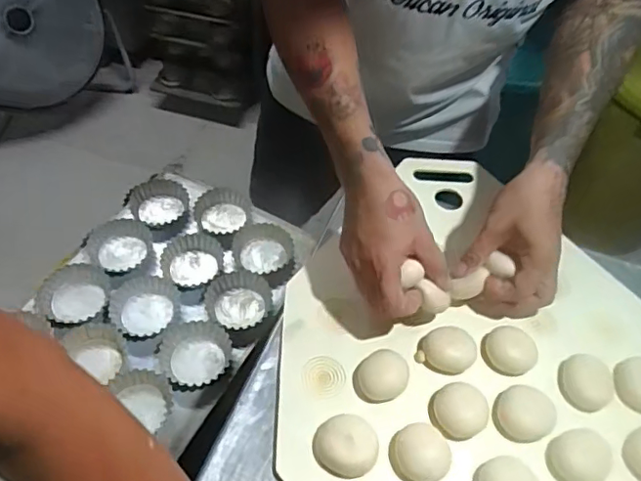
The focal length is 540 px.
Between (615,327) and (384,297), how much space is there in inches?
9.99

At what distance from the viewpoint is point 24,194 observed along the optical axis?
5.807 feet

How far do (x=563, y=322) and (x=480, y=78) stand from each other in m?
0.349

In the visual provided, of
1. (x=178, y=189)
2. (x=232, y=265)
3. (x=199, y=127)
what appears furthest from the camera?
(x=199, y=127)

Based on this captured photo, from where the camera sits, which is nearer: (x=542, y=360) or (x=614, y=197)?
(x=542, y=360)

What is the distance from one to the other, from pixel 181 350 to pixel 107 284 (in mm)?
160

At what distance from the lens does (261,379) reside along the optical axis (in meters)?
0.526

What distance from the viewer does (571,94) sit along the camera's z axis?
0.569 metres

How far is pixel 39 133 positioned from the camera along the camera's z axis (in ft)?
5.616

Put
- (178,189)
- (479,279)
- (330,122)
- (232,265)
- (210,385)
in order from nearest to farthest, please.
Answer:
(330,122)
(479,279)
(210,385)
(232,265)
(178,189)

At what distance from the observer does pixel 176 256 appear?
0.863 metres

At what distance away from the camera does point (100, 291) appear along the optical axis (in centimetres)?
81.4

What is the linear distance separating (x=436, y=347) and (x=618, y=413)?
0.178 metres

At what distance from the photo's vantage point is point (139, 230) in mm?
874

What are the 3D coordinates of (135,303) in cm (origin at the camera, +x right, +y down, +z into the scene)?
(-27.9, 9.5, 81.2)

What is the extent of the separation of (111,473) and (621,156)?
1444 mm

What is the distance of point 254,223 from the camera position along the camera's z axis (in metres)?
0.908

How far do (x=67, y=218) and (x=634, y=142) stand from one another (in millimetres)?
1713

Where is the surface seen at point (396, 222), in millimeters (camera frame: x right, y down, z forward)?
(69, -17, 501)

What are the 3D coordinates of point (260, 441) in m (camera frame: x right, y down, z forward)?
(-0.055, 0.183, 0.494)

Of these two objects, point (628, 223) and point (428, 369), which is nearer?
point (428, 369)

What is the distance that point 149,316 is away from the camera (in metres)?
0.800

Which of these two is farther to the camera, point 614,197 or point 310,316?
point 614,197
